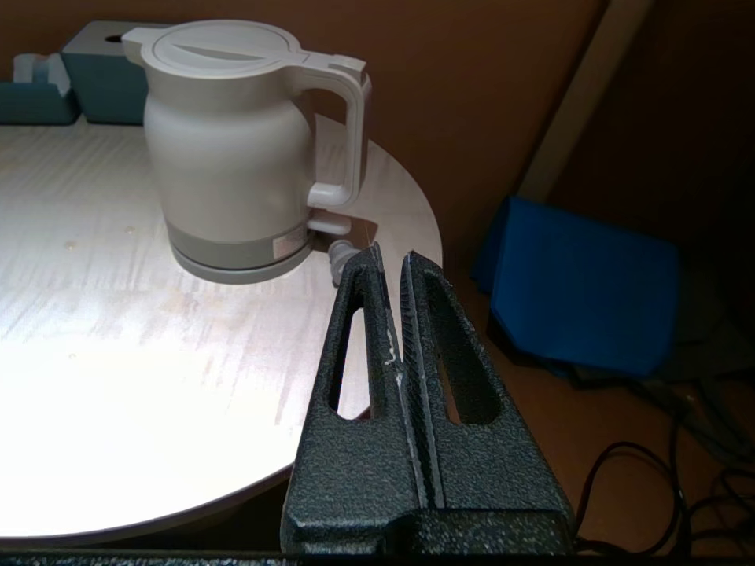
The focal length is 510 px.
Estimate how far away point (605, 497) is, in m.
0.625
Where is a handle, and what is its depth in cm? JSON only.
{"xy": [333, 73], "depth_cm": 35.8}
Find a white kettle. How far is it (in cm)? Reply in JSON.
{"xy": [231, 71], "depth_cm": 33.8}
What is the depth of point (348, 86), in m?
0.359
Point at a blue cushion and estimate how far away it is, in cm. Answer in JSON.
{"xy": [580, 276], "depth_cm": 75.3}
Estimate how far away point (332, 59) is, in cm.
36.8
